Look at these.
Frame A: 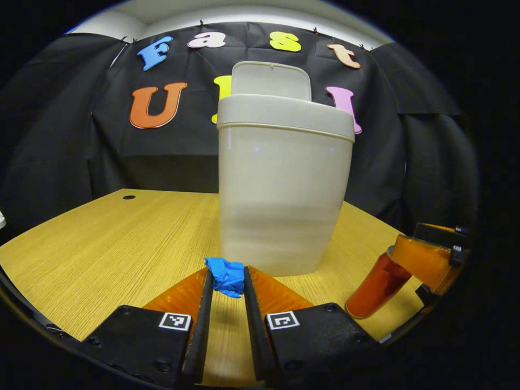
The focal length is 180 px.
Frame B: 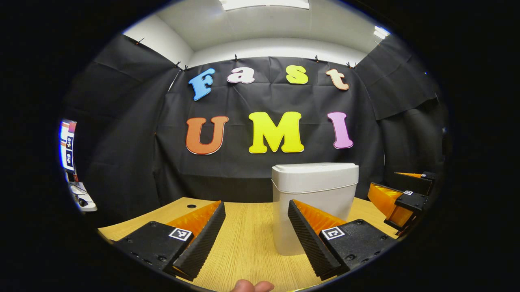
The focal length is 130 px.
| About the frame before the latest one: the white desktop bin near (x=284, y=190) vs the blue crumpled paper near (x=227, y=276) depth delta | 3.4 inches |
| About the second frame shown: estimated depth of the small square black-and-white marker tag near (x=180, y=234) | 2.3 inches |
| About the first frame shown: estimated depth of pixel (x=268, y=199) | 8.3 inches |
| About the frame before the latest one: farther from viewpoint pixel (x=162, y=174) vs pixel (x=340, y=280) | pixel (x=162, y=174) |
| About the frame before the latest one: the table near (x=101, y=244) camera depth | 9.0 inches |
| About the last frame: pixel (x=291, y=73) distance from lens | 34.0 inches |
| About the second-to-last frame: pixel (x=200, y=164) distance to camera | 27.1 inches |
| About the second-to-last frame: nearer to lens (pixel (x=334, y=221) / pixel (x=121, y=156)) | pixel (x=334, y=221) |
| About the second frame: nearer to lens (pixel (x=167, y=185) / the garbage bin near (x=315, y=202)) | the garbage bin near (x=315, y=202) |
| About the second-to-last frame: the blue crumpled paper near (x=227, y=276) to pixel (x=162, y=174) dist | 27.9 inches |
